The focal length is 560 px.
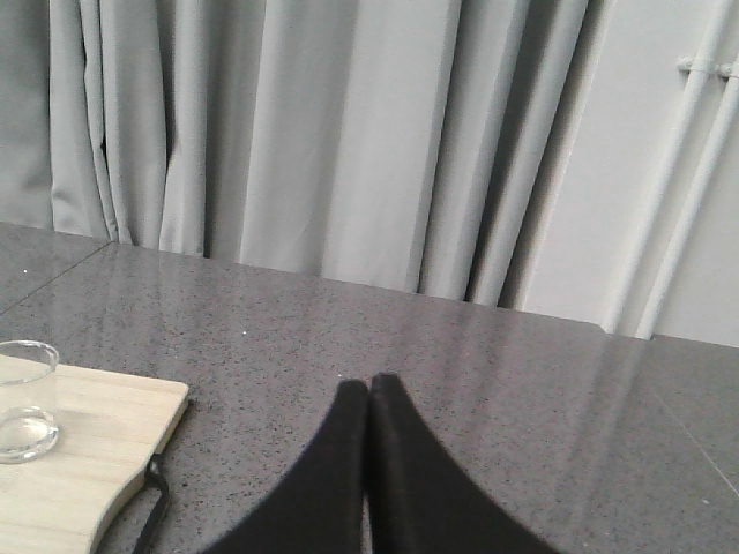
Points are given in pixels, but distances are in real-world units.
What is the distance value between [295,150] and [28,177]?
351 millimetres

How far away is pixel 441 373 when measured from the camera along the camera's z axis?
1.921 ft

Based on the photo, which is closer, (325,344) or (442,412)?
(442,412)

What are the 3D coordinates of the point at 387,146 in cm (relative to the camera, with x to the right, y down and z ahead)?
(1.7, -15.0, 71.5)

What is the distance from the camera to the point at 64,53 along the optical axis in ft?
2.206

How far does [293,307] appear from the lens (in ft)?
2.200

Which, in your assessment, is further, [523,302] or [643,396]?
[523,302]

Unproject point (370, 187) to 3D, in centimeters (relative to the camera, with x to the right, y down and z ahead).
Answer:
(-0.5, -10.1, 73.9)

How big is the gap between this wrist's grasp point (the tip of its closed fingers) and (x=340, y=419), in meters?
0.024

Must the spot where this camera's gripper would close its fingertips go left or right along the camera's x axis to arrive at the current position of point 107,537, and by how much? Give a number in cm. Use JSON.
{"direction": "left", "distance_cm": 15.7}

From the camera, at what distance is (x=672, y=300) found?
77.6 cm

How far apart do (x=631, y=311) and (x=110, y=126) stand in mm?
715

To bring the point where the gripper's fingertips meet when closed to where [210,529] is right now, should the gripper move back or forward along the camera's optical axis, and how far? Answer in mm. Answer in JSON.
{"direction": "forward", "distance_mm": 236}

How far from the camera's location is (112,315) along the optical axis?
0.577 metres

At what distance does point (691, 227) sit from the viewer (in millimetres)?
723

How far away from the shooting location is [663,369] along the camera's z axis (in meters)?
0.688

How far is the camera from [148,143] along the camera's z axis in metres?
0.725

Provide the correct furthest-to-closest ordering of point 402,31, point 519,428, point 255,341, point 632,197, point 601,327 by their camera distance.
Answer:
point 601,327 → point 632,197 → point 402,31 → point 255,341 → point 519,428

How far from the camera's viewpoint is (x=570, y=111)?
2.309ft

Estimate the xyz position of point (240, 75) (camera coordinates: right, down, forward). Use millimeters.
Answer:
(-165, -234, 705)

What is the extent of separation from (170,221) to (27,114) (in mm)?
214

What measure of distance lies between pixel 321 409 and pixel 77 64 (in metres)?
0.512

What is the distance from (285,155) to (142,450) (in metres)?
0.431

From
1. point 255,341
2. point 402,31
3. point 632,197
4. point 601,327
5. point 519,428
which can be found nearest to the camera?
point 519,428

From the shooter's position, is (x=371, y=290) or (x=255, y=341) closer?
(x=255, y=341)

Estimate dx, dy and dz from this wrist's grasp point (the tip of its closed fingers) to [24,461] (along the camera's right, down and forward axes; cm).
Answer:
(-21.9, 9.1, 23.9)

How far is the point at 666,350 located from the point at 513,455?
1.252ft
